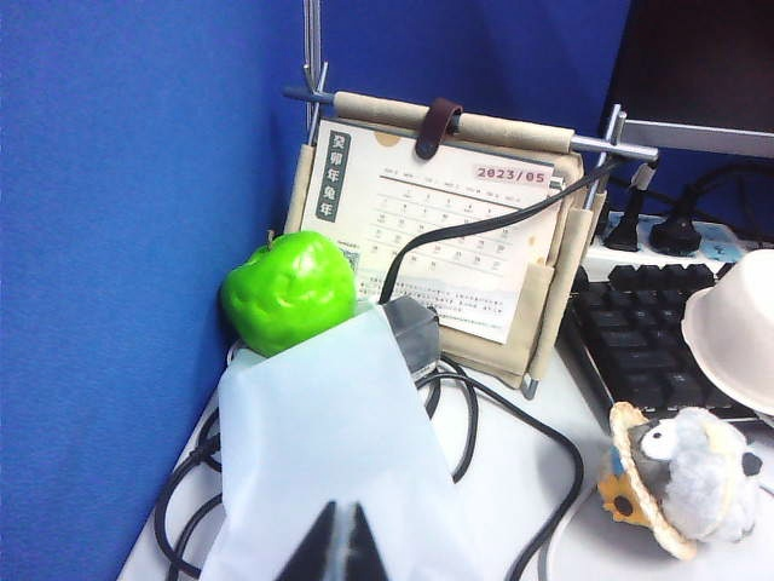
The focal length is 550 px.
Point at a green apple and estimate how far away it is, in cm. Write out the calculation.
Location: (289, 291)
Endpoints: (227, 319), (348, 261)
Size in the image = √((348 − 227)² + (319 − 261)²) = 134 px
Real size ≈ 8.0 cm
Depth = focal length × real size ÷ size in the image = 550 × 8.0 ÷ 134 = 32.8 cm
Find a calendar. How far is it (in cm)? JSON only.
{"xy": [417, 200], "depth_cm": 35.7}
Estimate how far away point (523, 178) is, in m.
0.331
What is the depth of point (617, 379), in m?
0.327
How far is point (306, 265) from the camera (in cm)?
31.7
